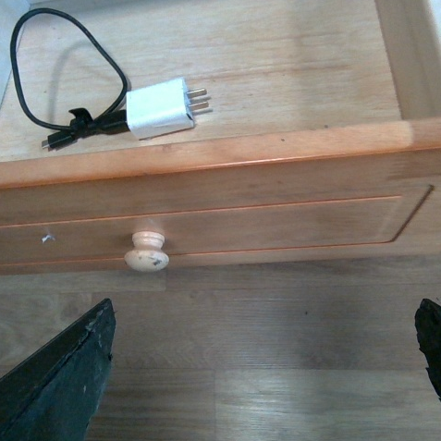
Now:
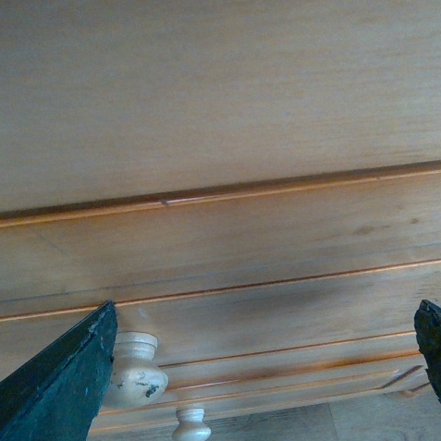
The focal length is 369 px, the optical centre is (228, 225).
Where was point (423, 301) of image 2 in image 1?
on the gripper
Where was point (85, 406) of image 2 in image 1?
on the gripper
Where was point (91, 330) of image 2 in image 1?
on the gripper
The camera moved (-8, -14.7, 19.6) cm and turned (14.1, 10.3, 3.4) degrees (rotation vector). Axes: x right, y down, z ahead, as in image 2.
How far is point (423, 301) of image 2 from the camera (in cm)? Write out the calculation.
Match in image 1: it moves with the camera, so can't triangulate
Depth by eye ≈ 9.6 cm
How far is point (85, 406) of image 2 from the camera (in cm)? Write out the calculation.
Match in image 1: it moves with the camera, so can't triangulate
Depth by eye ≈ 8.2 cm
